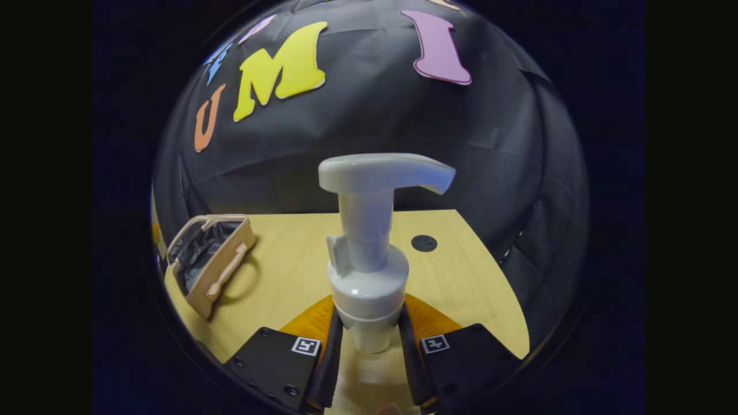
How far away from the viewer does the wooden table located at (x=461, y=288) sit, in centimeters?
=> Its depth is about 29 centimeters.
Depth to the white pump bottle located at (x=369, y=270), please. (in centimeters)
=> Somewhere near 9 centimeters.
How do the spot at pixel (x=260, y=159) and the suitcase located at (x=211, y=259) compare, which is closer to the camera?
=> The suitcase located at (x=211, y=259) is closer.
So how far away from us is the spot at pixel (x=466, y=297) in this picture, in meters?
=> Around 0.27 meters.
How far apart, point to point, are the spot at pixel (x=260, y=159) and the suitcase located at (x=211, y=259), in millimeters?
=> Roughly 382 millimeters.
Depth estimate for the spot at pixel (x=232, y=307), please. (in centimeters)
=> It's roughly 26 centimeters from the lens.
